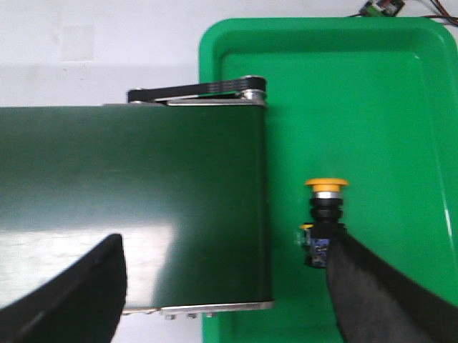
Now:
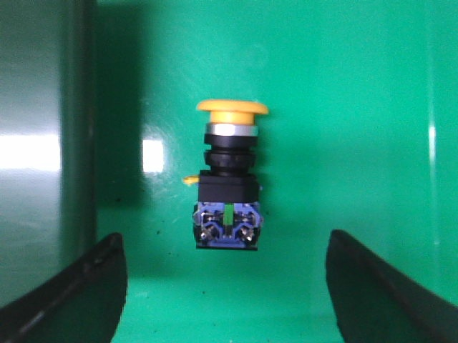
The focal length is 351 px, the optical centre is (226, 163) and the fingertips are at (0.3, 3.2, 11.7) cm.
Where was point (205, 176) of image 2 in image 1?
[316, 223]
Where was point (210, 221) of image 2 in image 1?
[320, 251]
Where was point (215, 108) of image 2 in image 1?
[319, 183]
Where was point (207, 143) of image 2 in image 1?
[311, 204]
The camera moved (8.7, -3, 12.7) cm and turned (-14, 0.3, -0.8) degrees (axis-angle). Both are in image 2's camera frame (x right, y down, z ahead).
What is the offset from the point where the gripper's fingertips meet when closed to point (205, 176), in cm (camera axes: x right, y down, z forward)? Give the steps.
In image 1: (316, 223)
Lens distortion: small
Corrected for the turn = (316, 223) rotated by (14, -0.3, 0.8) degrees = (313, 138)
Disparity in x = 313 - 205 = 108 px
Pixels from centre = 313 - 226 = 87 px
Depth = (focal length * move right - pixels from centre * move ahead) / disparity = (351 * 8.7 - 87 * 12.7) / 108 = (3053.7 - 1104.9) / 108 = 1948.8 / 108 = 18.0 cm
Right of the camera = (x - centre x) * depth / focal length = (205 - 226) * 18.0 / 351 = -1.1 cm
Down from the camera = (y - centre y) * depth / focal length = (176 - 163) * 18.0 / 351 = 0.7 cm
Offset = (right, down, depth) - fingertips = (-1.1, 0.7, 18.0) - (0.3, 3.2, 11.7) = (-1.4, -2.5, 6.3) cm
If I closed now, would that point be between the fingertips? no
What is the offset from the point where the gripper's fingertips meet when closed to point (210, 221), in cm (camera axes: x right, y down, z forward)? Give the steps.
In image 1: (320, 251)
Lens distortion: small
Corrected for the turn = (320, 251) rotated by (14, -0.3, 0.8) degrees = (315, 165)
Disparity in x = 315 - 210 = 105 px
Pixels from centre = 315 - 226 = 89 px
Depth = (focal length * move right - pixels from centre * move ahead) / disparity = (351 * 8.7 - 89 * 12.7) / 105 = (3053.7 - 1130.3) / 105 = 1923.4 / 105 = 18.3 cm
Right of the camera = (x - centre x) * depth / focal length = (210 - 226) * 18.3 / 351 = -0.8 cm
Down from the camera = (y - centre y) * depth / focal length = (221 - 163) * 18.3 / 351 = 3.0 cm
Offset = (right, down, depth) - fingertips = (-0.8, 3.0, 18.3) - (0.3, 3.2, 11.7) = (-1.1, -0.2, 6.6) cm
If I closed now, would that point be between the fingertips? no
